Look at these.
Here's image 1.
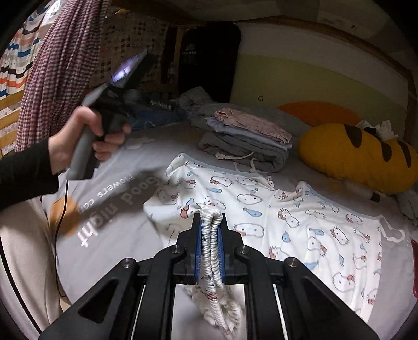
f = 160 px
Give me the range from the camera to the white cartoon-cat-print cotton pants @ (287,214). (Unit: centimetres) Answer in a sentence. Its depth is about 26.6 centimeters.
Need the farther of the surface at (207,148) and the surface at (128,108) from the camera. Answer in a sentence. My answer is the surface at (207,148).
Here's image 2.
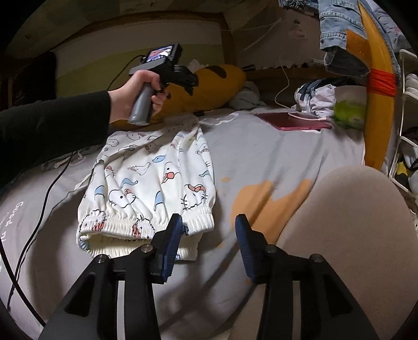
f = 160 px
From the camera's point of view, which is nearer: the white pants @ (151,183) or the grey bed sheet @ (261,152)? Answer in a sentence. It looks like the white pants is nearer.
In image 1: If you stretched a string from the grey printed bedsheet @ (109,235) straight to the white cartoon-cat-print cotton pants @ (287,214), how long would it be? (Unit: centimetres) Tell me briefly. Around 30.7 centimeters.
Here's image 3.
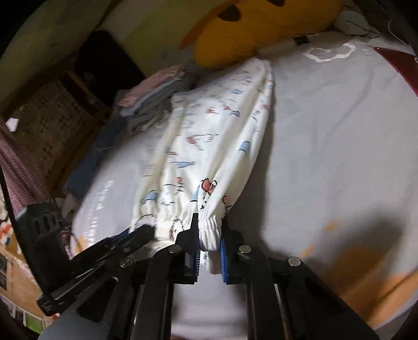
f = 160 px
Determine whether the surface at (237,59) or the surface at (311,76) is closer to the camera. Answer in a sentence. The surface at (311,76) is closest.
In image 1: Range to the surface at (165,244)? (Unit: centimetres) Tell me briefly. Close to 20.0 centimeters.
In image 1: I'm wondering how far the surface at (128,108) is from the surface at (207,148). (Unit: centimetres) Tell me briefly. Around 37.8 centimeters, point to point.
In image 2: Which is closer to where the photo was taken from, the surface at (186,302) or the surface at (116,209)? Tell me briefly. Looks like the surface at (186,302).
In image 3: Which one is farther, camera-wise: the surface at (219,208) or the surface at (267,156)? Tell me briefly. Farther: the surface at (267,156)
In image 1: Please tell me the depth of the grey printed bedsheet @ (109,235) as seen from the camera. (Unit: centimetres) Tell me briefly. About 20.2 centimeters.
